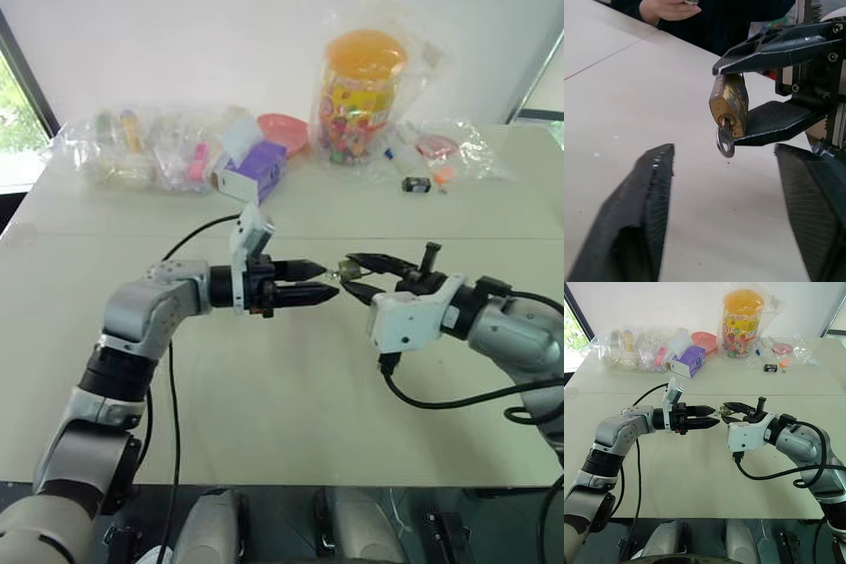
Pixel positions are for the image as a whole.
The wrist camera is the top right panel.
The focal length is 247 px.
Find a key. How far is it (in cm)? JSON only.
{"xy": [724, 139], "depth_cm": 10.0}
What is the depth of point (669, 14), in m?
0.610
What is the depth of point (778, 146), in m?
0.112
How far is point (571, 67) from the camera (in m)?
0.339
